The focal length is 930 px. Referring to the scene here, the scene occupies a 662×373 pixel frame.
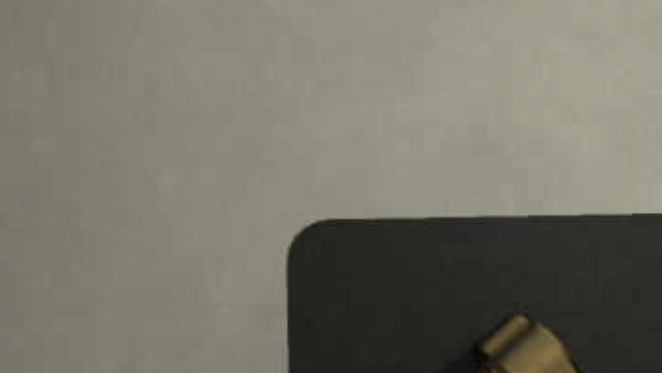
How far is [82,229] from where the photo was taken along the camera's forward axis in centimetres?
28.0

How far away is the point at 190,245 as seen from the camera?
0.922 feet

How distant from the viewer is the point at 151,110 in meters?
0.290

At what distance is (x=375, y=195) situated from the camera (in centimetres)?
28.8

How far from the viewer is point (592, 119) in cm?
29.9

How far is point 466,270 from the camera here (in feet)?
0.933

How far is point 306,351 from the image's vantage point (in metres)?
0.276
